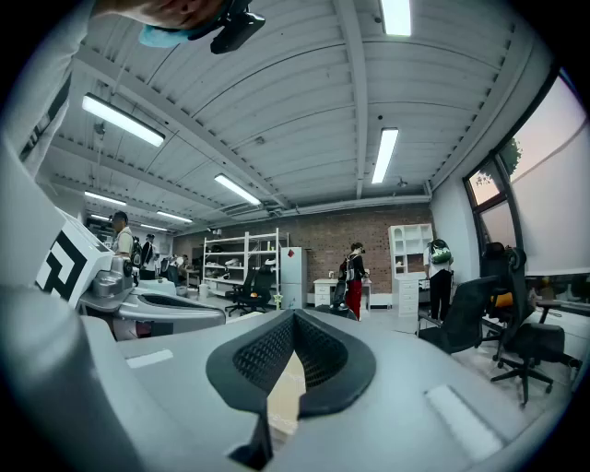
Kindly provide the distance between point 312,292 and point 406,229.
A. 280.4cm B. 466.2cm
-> A
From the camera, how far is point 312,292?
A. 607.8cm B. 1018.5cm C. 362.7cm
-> C
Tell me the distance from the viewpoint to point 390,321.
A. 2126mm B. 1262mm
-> A
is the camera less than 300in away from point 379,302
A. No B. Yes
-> B
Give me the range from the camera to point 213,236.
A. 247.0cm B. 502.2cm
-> B
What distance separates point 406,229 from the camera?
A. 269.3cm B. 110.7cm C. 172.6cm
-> A
